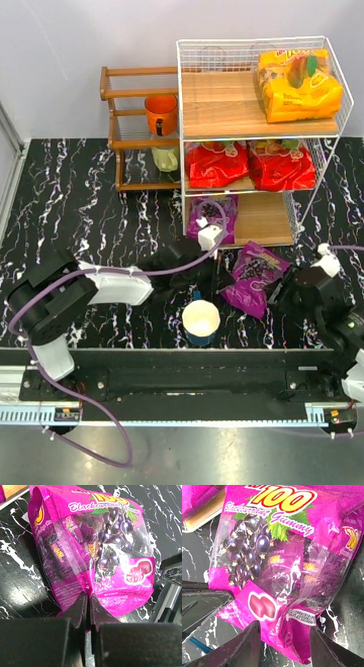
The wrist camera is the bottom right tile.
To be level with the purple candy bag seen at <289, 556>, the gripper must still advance 1.7 inches.
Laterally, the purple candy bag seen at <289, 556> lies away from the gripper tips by 0.2 inches to the right.
